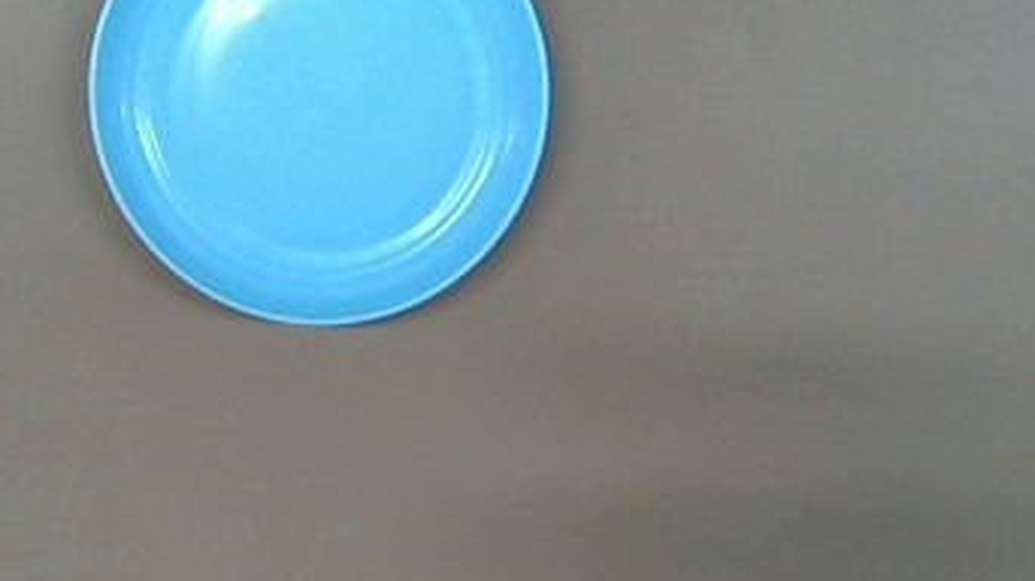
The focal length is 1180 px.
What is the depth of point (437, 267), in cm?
52.6
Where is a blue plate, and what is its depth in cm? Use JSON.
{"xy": [319, 95], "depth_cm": 51.8}
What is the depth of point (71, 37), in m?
0.520
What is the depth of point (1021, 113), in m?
0.528
